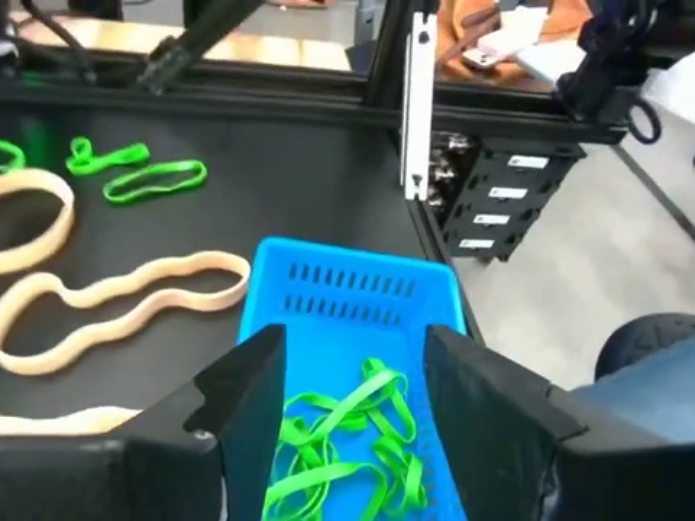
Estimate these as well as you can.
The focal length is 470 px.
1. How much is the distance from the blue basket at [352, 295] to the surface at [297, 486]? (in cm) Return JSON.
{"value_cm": 11.5}
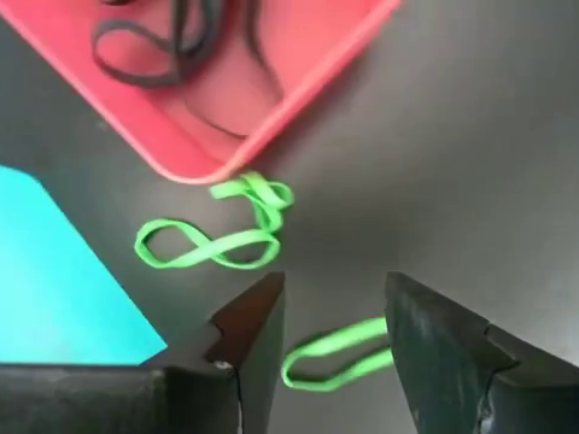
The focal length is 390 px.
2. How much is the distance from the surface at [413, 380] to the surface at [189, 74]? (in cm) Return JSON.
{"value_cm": 17.9}
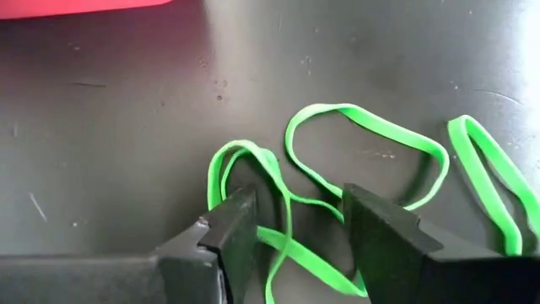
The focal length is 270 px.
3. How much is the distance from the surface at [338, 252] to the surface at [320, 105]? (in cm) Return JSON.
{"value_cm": 6.1}
